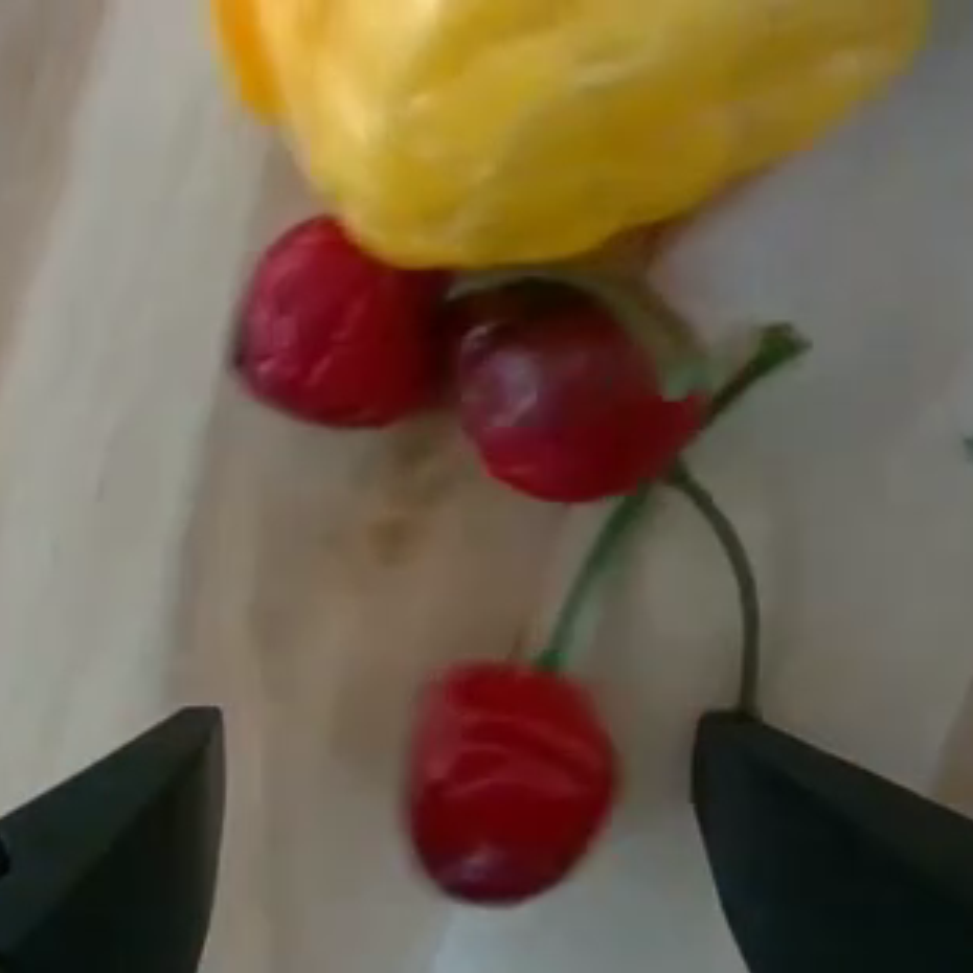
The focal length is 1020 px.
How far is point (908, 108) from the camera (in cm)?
9.6
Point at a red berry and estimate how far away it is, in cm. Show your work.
Pixel: (337, 331)
Edge pixels: (248, 286), (440, 379)
Span in pixels = sqrt((440 - 248)**2 + (379 - 286)**2) = 213 px
Real span ~ 2.0 cm
Depth = focal length * real span / span in pixels = 1020 * 2.0 / 213 = 9.6 cm
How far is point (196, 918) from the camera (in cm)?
9.3
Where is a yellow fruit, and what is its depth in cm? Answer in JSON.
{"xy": [510, 127], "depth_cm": 6.8}
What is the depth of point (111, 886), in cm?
7.2
